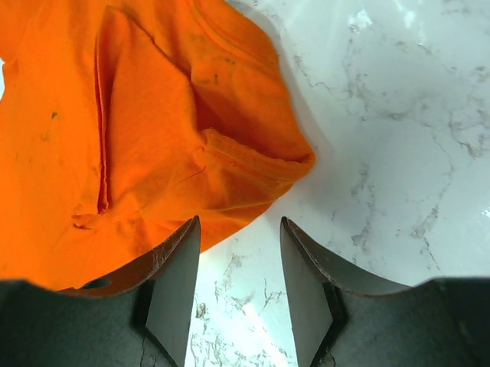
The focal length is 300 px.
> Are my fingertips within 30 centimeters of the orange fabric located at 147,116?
Yes.
